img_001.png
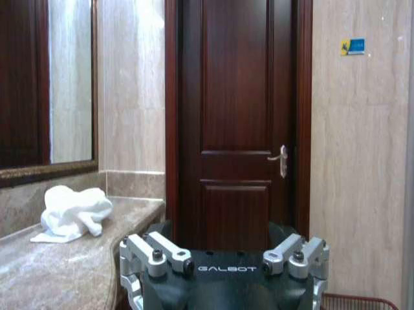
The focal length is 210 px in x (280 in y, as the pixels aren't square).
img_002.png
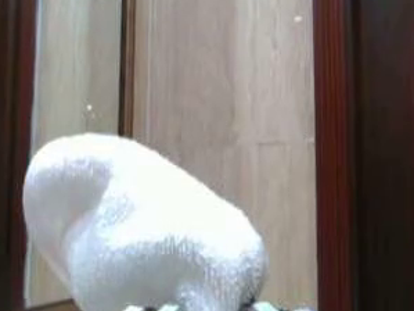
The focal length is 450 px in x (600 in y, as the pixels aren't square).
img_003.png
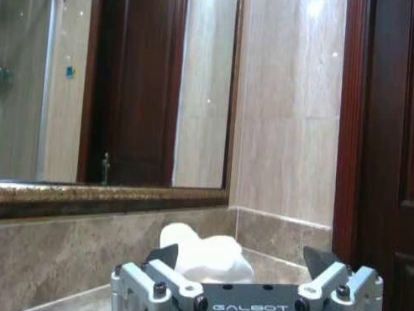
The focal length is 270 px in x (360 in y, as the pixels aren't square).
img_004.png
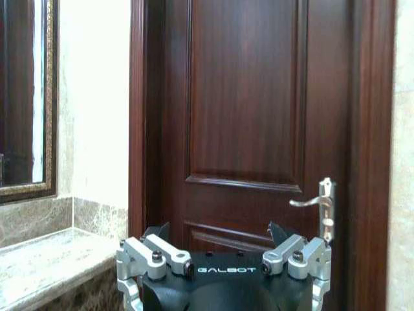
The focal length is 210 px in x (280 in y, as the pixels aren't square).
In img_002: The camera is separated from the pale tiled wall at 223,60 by 0.986 metres.
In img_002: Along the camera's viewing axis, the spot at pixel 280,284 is 0.884 metres out.
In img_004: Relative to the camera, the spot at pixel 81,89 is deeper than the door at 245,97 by 0.258 metres.
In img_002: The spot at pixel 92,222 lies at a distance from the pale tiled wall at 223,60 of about 0.808 metres.
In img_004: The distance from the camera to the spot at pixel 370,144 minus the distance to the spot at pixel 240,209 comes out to -0.259 metres.
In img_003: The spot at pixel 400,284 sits 0.839 metres from the camera.
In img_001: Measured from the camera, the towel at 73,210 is 0.711 metres away.
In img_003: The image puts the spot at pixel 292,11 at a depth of 1.043 metres.
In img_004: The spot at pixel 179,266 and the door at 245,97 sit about 0.660 metres from each other.
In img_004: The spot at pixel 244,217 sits 0.744 metres from the camera.
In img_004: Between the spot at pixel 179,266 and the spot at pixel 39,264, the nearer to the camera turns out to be the spot at pixel 179,266.
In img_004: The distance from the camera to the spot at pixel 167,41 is 0.886 metres.
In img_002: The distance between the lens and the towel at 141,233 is 0.193 metres.
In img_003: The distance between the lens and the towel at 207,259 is 0.551 metres.
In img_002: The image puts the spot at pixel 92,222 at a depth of 0.204 metres.
